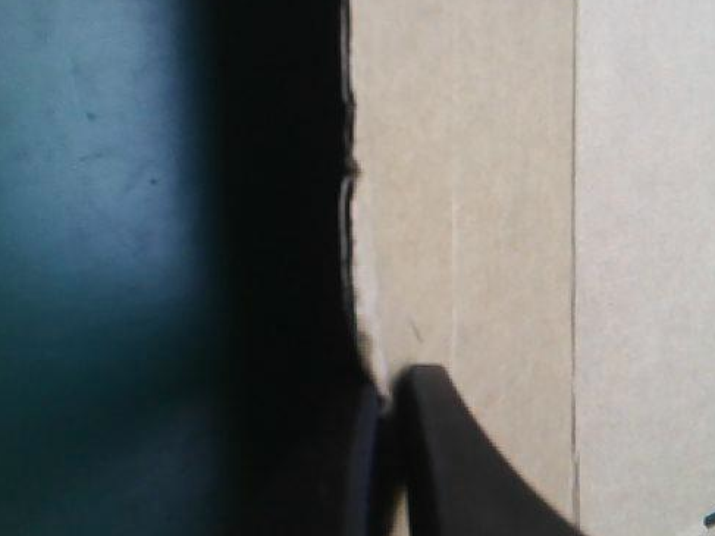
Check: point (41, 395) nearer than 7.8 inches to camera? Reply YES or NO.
YES.
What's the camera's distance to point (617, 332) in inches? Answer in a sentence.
In camera coordinates, point (617, 332) has a depth of 7.8 inches.
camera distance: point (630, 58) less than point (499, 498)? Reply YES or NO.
NO.
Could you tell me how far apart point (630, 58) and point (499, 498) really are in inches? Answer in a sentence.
The 3D distance between point (630, 58) and point (499, 498) comes to 5.6 inches.
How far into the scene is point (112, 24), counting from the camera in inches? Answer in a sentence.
From where the picture was taken, point (112, 24) is about 5.0 inches away.
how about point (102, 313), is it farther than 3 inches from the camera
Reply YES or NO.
YES.
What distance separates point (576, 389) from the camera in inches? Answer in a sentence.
From the viewpoint of this photo, point (576, 389) is 7.6 inches away.
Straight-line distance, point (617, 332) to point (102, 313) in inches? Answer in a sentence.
From point (617, 332) to point (102, 313) it is 5.3 inches.
